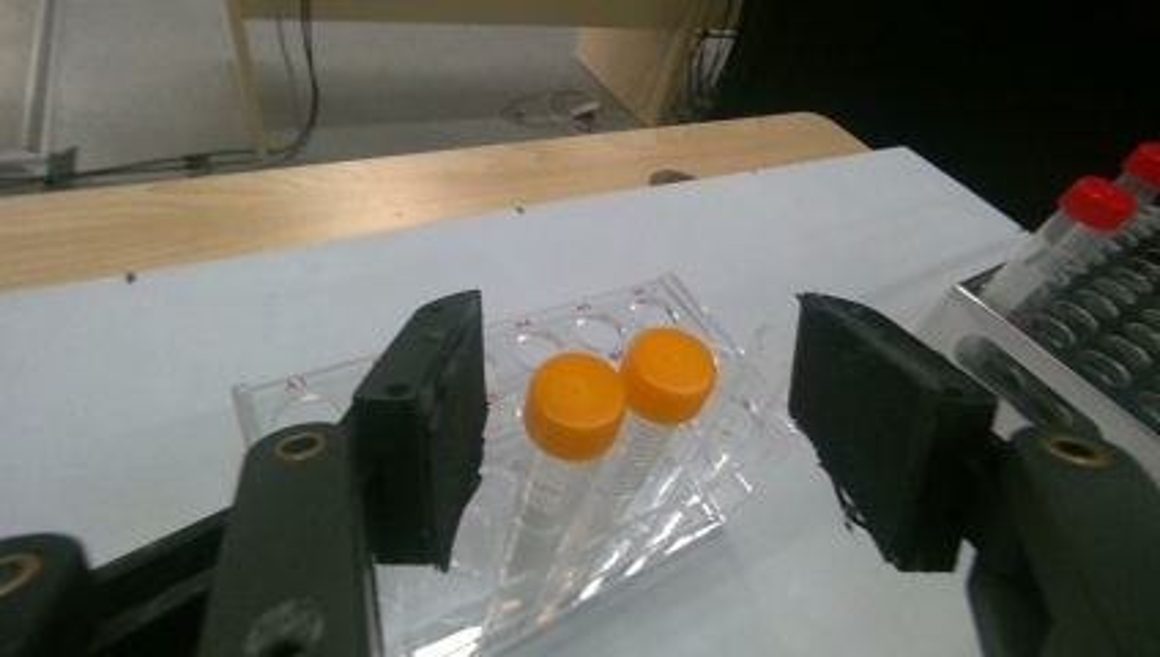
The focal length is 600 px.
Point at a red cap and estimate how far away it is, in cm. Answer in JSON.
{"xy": [1098, 201], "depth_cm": 22.0}
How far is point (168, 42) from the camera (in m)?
1.761
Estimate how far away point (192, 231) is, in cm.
32.5
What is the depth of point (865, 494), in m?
0.083
